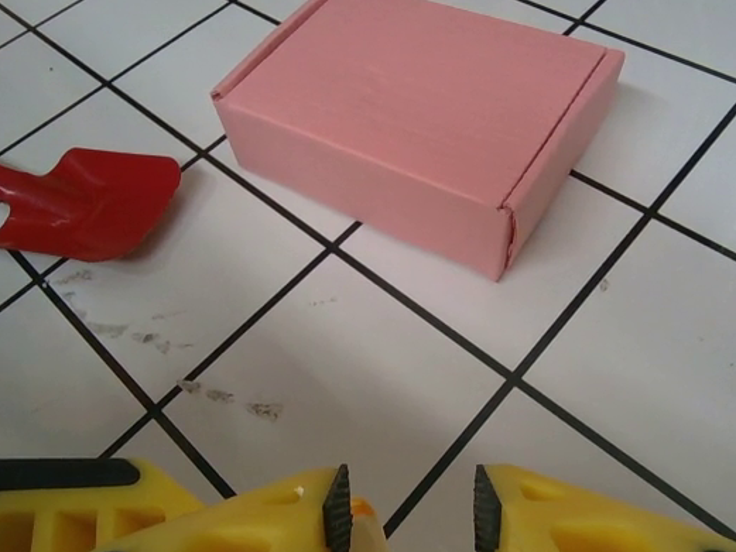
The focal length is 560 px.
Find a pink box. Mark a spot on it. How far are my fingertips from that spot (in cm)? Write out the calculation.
Where the fingertips would meet: pixel (411, 496), depth ≈ 9.3 cm
Pink box: pixel (435, 122), depth ≈ 22.7 cm
Forward = object depth − fingertip depth = 22.7 − 9.3 = 13.4 cm
Right of the fingertips ≈ 1.3 cm
Down from the fingertips ≈ -10.3 cm
Straight-line distance = √(forward² + right² + down²) = √(13.4² + 1.3² + (-10.3)²) = 17.0 cm
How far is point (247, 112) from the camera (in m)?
0.24
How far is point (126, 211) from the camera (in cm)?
26.4
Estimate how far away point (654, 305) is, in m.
0.22
